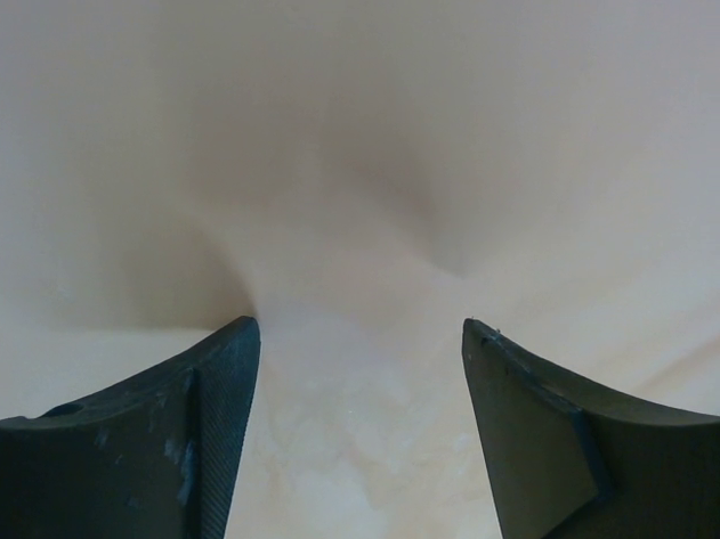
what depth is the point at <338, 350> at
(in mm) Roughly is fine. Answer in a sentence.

The distance from the camera to the point at <338, 350> is 166mm.

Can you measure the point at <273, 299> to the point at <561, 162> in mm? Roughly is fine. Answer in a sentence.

The point at <561, 162> lies at a distance from the point at <273, 299> of about 112mm.

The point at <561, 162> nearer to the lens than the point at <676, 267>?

yes

